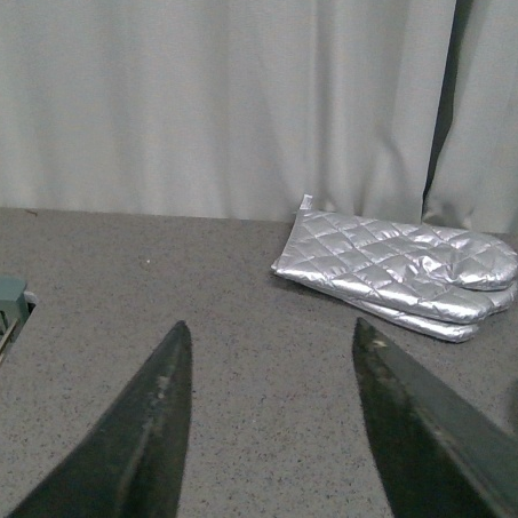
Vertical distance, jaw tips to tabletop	0.261 metres
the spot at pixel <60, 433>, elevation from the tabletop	0.000 metres
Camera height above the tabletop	0.333 metres
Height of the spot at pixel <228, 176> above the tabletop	0.068 metres
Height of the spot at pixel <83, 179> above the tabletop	0.051 metres
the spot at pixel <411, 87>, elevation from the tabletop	0.200 metres
